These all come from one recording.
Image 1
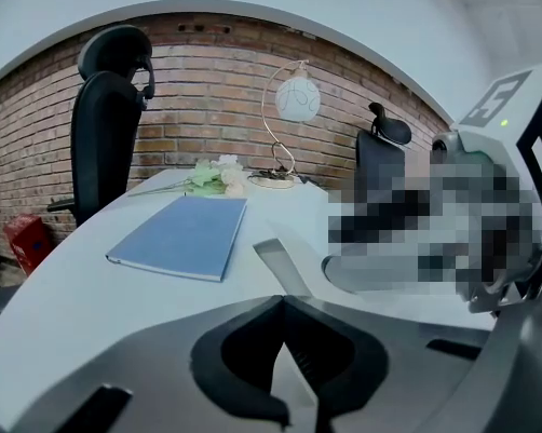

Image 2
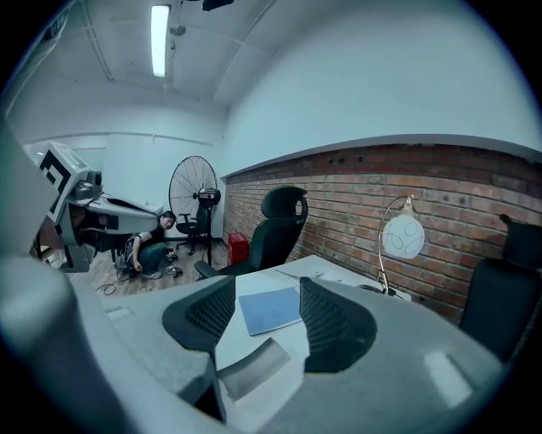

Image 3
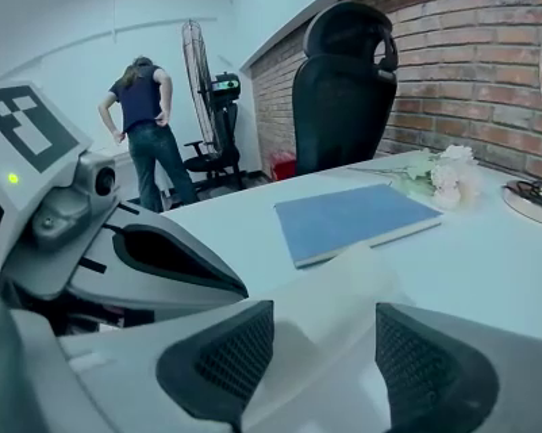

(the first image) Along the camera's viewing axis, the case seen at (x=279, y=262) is nineteen centimetres out.
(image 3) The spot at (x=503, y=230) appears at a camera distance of seventeen centimetres.
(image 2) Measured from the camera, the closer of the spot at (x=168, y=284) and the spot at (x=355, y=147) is the spot at (x=355, y=147).
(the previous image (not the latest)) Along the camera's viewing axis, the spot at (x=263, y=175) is one hundred forty-three centimetres out.
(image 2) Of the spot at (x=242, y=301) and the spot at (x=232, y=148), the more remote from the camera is the spot at (x=232, y=148).
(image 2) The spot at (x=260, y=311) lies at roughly thirty-three centimetres from the camera.
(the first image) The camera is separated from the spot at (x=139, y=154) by sixty centimetres.
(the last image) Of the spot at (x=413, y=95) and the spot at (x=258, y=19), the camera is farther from the spot at (x=258, y=19).
